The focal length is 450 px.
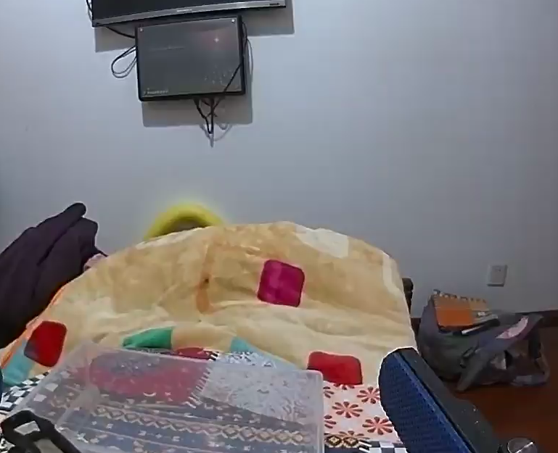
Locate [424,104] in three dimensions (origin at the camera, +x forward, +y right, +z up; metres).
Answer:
(1.585, 0.558, 0.447)

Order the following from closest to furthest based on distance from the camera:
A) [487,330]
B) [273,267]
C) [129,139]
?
[273,267]
[487,330]
[129,139]

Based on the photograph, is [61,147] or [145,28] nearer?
[145,28]

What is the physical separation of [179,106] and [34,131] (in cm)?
63.7

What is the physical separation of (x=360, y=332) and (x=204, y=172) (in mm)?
1053

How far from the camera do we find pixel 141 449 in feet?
1.26

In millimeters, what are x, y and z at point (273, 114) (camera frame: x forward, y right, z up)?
(1608, -11, 408)

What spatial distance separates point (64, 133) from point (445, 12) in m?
1.58

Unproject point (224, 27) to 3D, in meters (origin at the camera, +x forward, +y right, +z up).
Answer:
(1.458, -0.168, 0.695)

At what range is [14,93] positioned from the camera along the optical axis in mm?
1585

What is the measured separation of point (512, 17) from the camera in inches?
58.29

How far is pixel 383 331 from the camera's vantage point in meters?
0.81

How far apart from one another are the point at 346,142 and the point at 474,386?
0.99m

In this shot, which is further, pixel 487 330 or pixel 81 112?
pixel 81 112

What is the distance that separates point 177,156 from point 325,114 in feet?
1.90

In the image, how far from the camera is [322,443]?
0.33 metres

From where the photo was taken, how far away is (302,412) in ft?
1.74

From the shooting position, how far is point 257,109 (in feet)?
5.27

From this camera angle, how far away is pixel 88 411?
42.9 cm

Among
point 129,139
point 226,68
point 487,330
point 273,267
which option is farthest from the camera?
point 129,139

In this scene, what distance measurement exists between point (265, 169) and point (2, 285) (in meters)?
1.03

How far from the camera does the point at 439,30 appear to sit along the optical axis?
4.957ft

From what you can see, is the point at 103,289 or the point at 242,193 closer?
the point at 103,289
